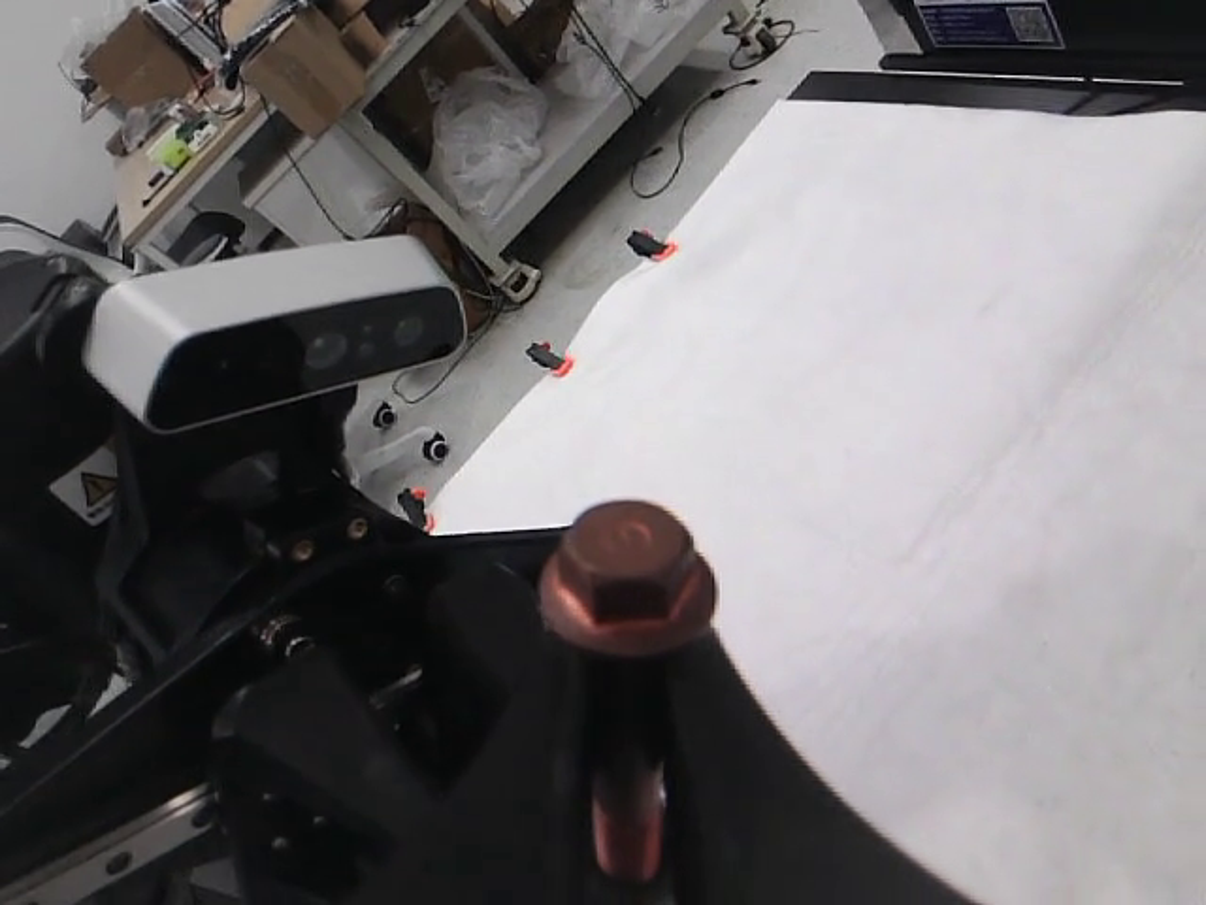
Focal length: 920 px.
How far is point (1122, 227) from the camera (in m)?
0.473
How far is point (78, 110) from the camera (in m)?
3.200
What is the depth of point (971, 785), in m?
0.364
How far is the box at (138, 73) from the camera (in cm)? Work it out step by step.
Real size ≈ 26.4 cm
Endpoints: (115, 97), (170, 42)
Size in the image = √((170 - 115)² + (97 - 42)²) = 78 px
Distance from the camera = focal length · real size / size in the image = 920 · 26.4 / 78 = 311.4 cm
